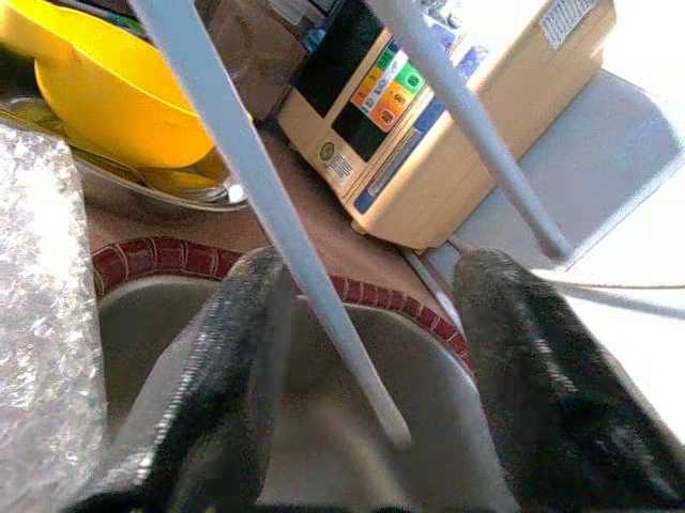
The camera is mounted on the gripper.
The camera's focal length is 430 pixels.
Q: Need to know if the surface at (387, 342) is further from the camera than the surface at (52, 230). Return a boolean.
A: true
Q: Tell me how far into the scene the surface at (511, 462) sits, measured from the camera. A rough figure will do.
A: 73 mm
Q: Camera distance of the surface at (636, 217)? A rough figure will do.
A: 389 mm
